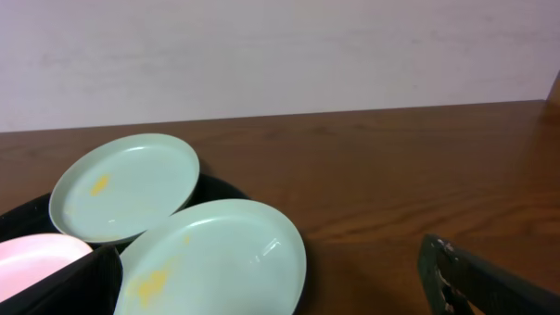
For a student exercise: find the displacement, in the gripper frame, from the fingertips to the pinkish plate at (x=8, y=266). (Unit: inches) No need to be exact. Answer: left 10 inches, down 6 inches and forward 6 inches
